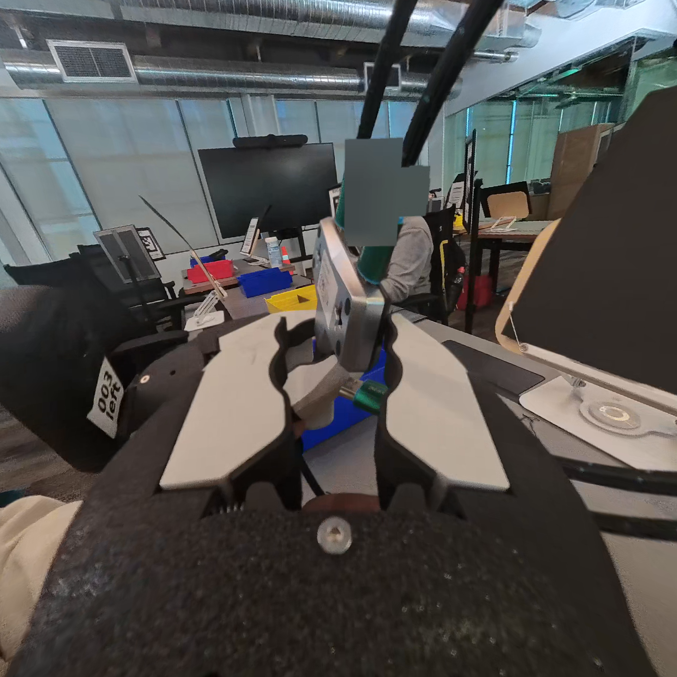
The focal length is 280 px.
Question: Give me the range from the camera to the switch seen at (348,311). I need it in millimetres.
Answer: About 116 millimetres

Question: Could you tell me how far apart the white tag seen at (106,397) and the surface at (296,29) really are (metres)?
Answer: About 4.098 metres

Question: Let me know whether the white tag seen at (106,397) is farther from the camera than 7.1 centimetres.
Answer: Yes

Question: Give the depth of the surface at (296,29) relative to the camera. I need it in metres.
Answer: About 2.821 metres

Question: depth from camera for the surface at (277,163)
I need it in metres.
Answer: About 3.551 metres

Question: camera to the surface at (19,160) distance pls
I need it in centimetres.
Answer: About 359.9 centimetres

